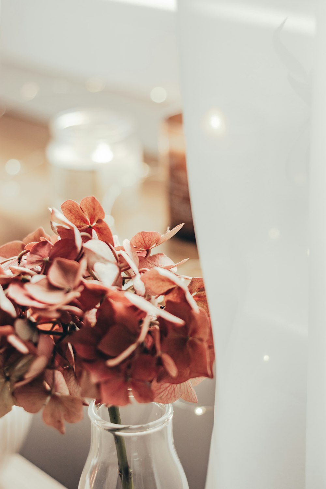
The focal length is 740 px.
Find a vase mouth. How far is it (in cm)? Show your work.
Pixel: (131, 427)
Edge pixels: (91, 419), (171, 418)
Apparent size = √((171 - 91)² + (419 - 418)²) = 80 px
Real size ≈ 4.6 cm
Depth = focal length · real size / apparent size = 740 · 4.6 / 80 = 42.5 cm
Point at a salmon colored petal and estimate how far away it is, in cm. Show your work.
Pixel: (173, 392)
Edge pixels: (152, 390), (195, 393)
Apparent size = √((195 - 152)² + (393 - 390)²) = 43 px
Real size ≈ 2.4 cm
Depth = focal length · real size / apparent size = 740 · 2.4 / 43 = 41.3 cm
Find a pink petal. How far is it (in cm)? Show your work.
Pixel: (152, 308)
Edge pixels: (125, 294), (183, 324)
Apparent size = √((183 - 125)² + (324 - 294)²) = 65 px
Real size ≈ 3.4 cm
Depth = focal length · real size / apparent size = 740 · 3.4 / 65 = 38.7 cm
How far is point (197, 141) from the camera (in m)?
0.420
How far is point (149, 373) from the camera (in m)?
0.384
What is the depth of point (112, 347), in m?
0.381
